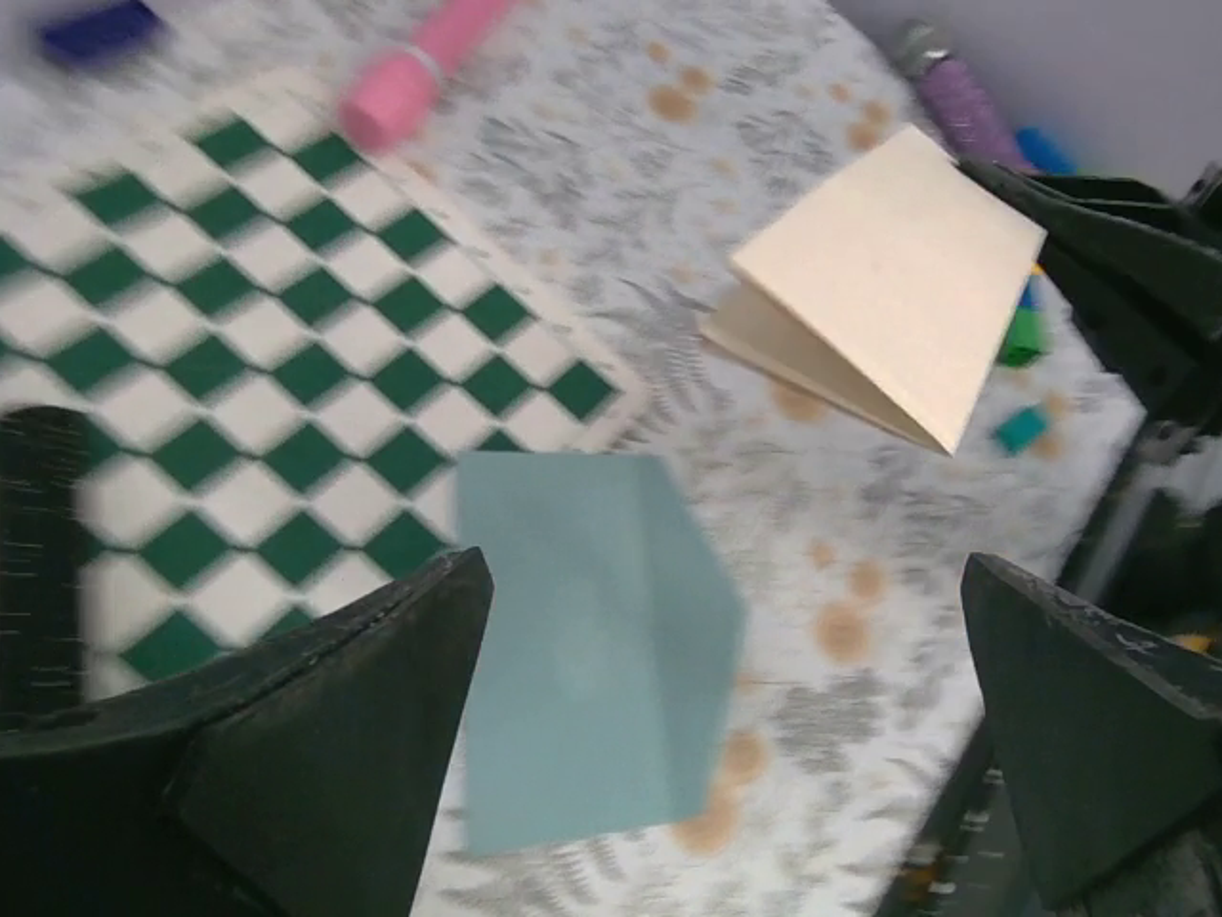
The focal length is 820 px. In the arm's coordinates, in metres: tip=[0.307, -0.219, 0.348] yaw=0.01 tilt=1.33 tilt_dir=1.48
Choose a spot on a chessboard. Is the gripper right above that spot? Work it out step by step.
Chessboard: pixel (228, 287)
Going straight down, the gripper lands at: (475, 754)
Error right in the picture ≈ -0.174 m
Error up in the picture ≈ 0.248 m
Picture right, in the arm's axes = (cos(yaw), sin(yaw)) = (cos(0.01), sin(0.01)) = (1.000, 0.010)
Picture up, in the arm's axes = (-sin(yaw), cos(yaw)) = (-0.010, 1.000)
Move = error right × picture right + error up × picture up = -0.174 × (1.000, 0.010) + 0.248 × (-0.010, 1.000) = (-0.176, 0.246) m
Goal = tip + move = (0.307, -0.219) + (-0.176, 0.246) = (0.131, 0.027) m
Length of the move = √((-0.176)² + 0.246²) = 0.302 m
Lined up (within 0.02 m)? 0.302 ≥ 0.02, so no
